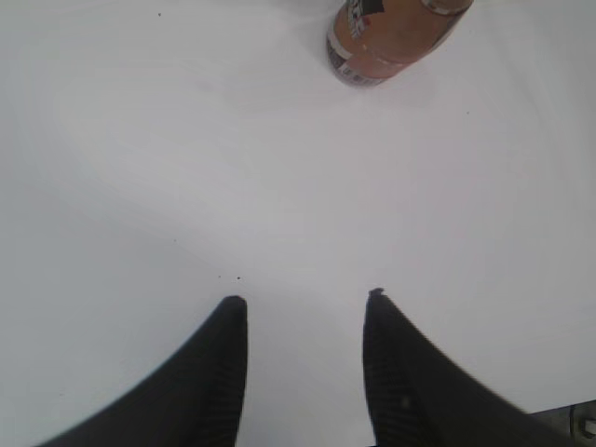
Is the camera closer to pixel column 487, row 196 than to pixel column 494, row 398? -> No
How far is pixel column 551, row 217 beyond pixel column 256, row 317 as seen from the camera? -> About 6.5 centimeters
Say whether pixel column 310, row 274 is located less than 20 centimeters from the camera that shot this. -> No
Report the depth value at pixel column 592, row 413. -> About 38.3 centimeters
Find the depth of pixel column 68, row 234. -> About 27.6 centimeters
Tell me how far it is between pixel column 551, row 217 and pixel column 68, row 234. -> About 35.4 centimeters
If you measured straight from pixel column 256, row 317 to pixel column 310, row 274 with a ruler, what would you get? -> About 4.6 centimeters
